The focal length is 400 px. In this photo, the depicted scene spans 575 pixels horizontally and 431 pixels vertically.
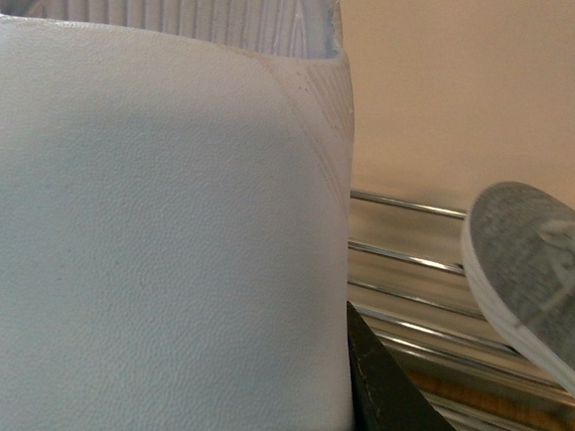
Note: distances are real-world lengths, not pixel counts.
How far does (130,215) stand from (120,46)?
2.8cm

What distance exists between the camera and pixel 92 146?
0.062 m

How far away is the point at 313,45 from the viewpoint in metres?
0.090

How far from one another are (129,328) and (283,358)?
0.024 metres

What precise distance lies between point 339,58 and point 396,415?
6.9 cm

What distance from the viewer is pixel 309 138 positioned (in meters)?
0.074

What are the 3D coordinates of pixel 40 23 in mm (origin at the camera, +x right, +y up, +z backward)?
(-39, 31, -64)

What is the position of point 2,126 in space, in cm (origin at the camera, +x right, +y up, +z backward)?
(-4.4, 1.4, -6.2)

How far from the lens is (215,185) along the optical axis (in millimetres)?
64

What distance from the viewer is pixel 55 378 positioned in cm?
5.7

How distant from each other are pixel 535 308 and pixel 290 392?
0.751ft

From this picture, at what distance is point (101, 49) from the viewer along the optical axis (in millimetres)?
65

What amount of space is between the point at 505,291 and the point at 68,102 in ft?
0.863

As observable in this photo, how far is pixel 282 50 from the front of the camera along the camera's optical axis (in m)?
0.092

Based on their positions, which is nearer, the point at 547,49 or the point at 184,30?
the point at 184,30

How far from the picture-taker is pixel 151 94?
6.4 centimetres

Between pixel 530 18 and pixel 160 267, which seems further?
pixel 530 18

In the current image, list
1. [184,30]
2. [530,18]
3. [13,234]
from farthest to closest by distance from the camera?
[530,18] > [184,30] > [13,234]

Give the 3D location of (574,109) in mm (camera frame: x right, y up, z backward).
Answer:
(227, 84, -306)

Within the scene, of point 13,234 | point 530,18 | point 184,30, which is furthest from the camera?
point 530,18

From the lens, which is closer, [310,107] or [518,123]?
[310,107]

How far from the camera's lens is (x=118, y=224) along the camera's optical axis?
0.200ft

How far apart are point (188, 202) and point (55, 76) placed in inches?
1.13
